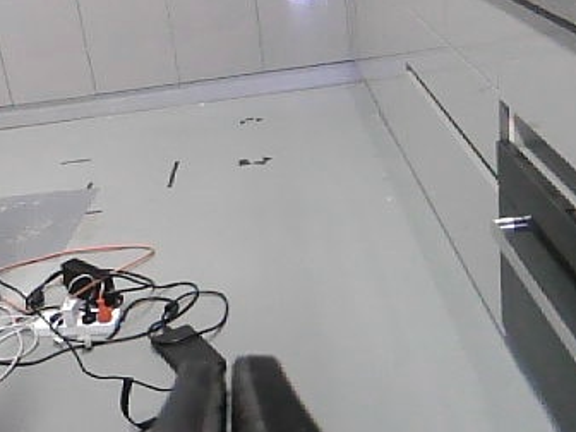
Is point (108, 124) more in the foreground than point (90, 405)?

no

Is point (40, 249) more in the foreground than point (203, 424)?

no

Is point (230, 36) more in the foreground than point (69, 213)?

no

